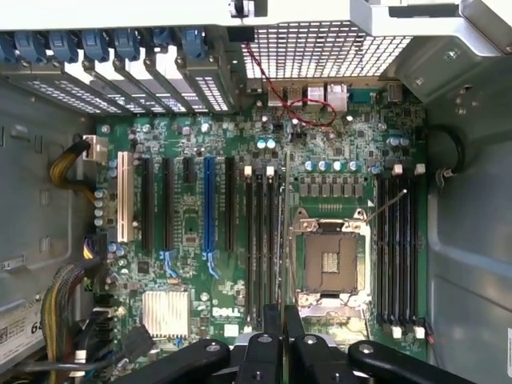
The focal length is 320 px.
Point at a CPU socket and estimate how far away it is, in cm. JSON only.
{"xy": [330, 259], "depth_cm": 30.1}
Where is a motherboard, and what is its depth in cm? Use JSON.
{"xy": [192, 216], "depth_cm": 31.1}
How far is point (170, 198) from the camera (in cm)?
30.4
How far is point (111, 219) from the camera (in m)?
0.31
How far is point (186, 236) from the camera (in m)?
0.31
